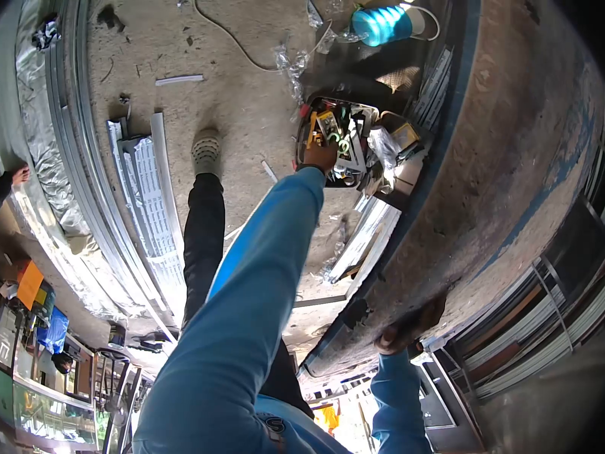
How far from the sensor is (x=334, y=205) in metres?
1.16

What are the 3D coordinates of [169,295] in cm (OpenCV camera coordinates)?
(-87.1, 44.8, 130.3)

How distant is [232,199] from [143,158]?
43.2cm

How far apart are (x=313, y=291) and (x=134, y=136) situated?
5.156ft

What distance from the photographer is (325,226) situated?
128.7cm

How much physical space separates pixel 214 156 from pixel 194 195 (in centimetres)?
16.3

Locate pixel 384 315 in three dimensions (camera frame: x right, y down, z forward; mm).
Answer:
(120, 125, 305)

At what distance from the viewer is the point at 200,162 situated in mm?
771

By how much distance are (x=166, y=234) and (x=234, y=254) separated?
873 mm

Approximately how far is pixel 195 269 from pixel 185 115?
54.3cm

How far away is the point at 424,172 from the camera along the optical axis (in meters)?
0.19

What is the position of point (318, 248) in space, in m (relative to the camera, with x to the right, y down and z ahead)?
(0.098, 0.129, 1.420)

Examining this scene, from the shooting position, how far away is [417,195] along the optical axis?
0.20 meters

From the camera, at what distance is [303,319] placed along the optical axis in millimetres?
2107

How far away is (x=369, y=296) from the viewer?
30.7cm

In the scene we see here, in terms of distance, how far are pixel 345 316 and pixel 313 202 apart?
200 mm

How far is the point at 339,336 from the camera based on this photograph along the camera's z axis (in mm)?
395

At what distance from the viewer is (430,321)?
1.131 ft
